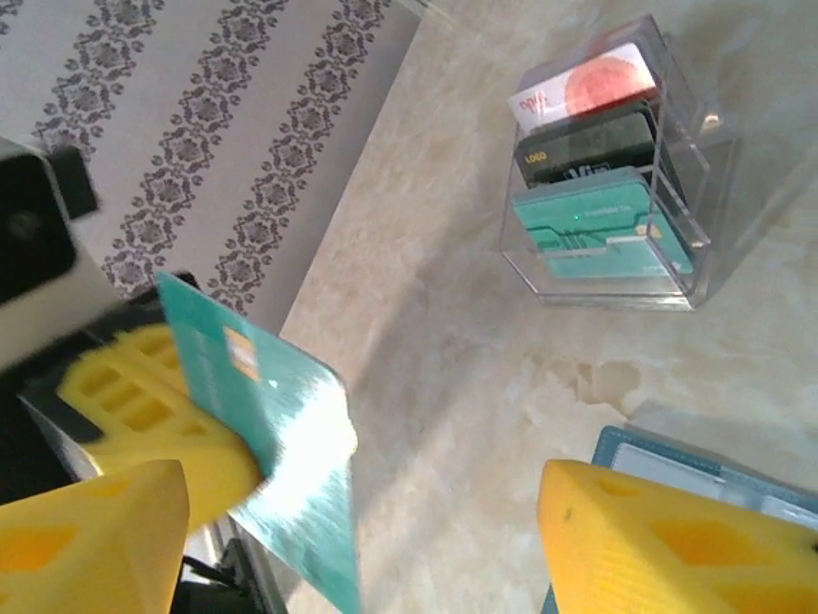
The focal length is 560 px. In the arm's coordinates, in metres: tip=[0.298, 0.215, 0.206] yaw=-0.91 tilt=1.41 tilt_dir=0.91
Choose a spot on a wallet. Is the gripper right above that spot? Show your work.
Wallet: pixel (704, 461)
Spot straight below the gripper: right of the picture
Offset right in the picture ≈ -0.023 m
Offset up in the picture ≈ 0.073 m
Picture right, in the arm's axes = (cos(yaw), sin(yaw)) = (cos(-0.91), sin(-0.91)) = (0.614, -0.790)
Picture up, in the arm's axes = (-sin(yaw), cos(yaw)) = (0.790, 0.614)
Move = offset right · picture right + offset up · picture up = -0.023 · (0.614, -0.790) + 0.073 · (0.790, 0.614) = (0.044, 0.063) m
Target = tip + move = (0.298, 0.215) + (0.044, 0.063) = (0.342, 0.278) m
Length of the move = √(0.044² + 0.063²) = 0.077 m
Lined up (within 0.02 m)? 0.077 ≥ 0.02, so no
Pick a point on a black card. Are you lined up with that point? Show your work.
Black card: pixel (588, 148)
Spot straight below the gripper: right of the picture
Offset right in the picture ≈ 0.015 m (measured in the arm's xy plane; from this camera angle, the point appears left of the landing spot)
Offset up in the picture ≈ 0.216 m
Picture right, in the arm's axes = (cos(yaw), sin(yaw)) = (cos(-0.91), sin(-0.91)) = (0.614, -0.790)
Picture up, in the arm's axes = (-sin(yaw), cos(yaw)) = (0.790, 0.614)
Move = offset right · picture right + offset up · picture up = 0.015 · (0.614, -0.790) + 0.216 · (0.790, 0.614) = (0.180, 0.121) m
Target = tip + move = (0.298, 0.215) + (0.180, 0.121) = (0.478, 0.336) m
Length of the move = √(0.180² + 0.121²) = 0.217 m
Lined up (within 0.02 m)? 0.217 ≥ 0.02, so no
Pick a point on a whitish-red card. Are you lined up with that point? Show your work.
Whitish-red card: pixel (588, 86)
Spot straight below the gripper: right of the picture
Offset right in the picture ≈ 0.036 m (measured in the arm's xy plane; from this camera angle, the point appears left of the landing spot)
Offset up in the picture ≈ 0.234 m
Picture right, in the arm's axes = (cos(yaw), sin(yaw)) = (cos(-0.91), sin(-0.91)) = (0.614, -0.790)
Picture up, in the arm's axes = (-sin(yaw), cos(yaw)) = (0.790, 0.614)
Move = offset right · picture right + offset up · picture up = 0.036 · (0.614, -0.790) + 0.234 · (0.790, 0.614) = (0.207, 0.115) m
Target = tip + move = (0.298, 0.215) + (0.207, 0.115) = (0.505, 0.330) m
Length of the move = √(0.207² + 0.115²) = 0.237 m
Lined up (within 0.02 m)? 0.237 ≥ 0.02, so no
